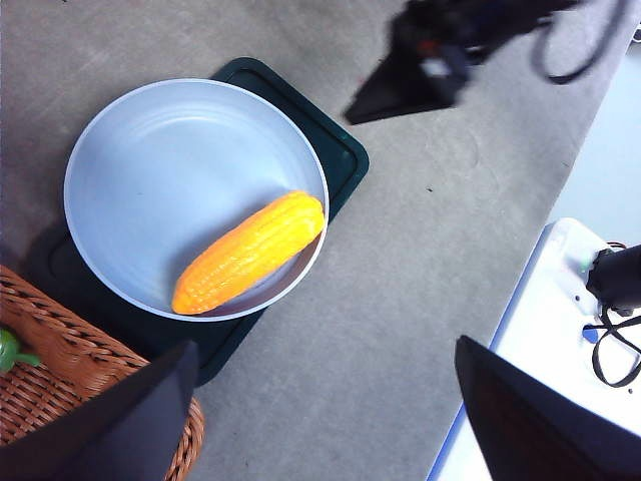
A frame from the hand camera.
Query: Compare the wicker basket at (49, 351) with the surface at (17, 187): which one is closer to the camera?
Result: I'd say the wicker basket at (49, 351).
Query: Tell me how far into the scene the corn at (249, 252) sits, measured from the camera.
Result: About 34.7 cm from the camera.
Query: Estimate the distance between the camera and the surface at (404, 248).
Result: Its depth is about 44.1 cm.
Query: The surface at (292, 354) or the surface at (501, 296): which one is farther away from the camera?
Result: That's the surface at (501, 296).
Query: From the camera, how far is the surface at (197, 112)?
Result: It's about 40.8 cm away.
